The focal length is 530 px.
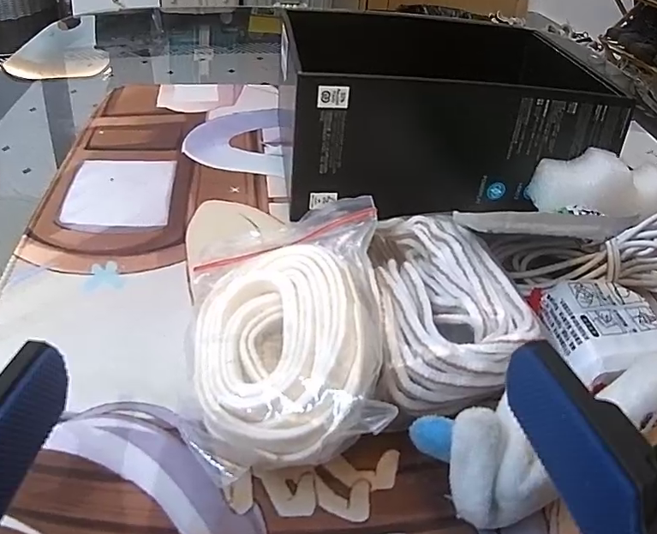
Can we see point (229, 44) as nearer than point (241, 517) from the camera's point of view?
No

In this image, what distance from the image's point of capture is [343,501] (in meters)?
0.147

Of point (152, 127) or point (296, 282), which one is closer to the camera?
point (296, 282)

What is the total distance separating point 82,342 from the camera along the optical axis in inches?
7.07

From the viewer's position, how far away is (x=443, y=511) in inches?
5.74

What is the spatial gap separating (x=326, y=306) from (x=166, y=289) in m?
0.080

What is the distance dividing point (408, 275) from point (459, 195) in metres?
0.074

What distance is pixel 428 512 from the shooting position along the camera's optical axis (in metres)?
0.146

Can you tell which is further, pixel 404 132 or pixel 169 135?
pixel 169 135

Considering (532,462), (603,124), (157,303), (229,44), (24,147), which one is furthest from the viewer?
(229,44)

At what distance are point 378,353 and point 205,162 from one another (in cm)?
18.2

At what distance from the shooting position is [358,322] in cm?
15.4

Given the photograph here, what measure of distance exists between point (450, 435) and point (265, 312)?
73 mm

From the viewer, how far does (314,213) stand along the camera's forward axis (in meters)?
0.213

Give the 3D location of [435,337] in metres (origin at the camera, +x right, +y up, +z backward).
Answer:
(0.034, -0.023, -0.163)

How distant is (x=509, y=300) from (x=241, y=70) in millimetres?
322

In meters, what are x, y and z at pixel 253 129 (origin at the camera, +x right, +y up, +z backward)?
(-0.047, 0.086, -0.321)

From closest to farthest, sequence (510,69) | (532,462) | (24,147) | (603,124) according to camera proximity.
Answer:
(532,462)
(603,124)
(24,147)
(510,69)

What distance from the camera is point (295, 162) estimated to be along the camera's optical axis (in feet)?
0.736

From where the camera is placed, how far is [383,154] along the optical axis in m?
0.227

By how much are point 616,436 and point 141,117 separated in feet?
1.072

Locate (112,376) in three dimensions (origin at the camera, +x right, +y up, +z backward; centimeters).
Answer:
(-7.4, -4.0, -17.1)

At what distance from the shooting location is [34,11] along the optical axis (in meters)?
1.611
